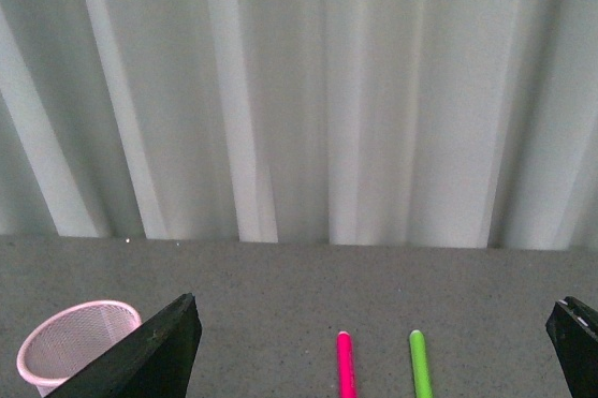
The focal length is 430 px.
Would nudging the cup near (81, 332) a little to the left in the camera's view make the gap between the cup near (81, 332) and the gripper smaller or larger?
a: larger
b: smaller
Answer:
a
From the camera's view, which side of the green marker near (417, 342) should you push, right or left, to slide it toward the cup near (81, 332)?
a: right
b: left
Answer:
a
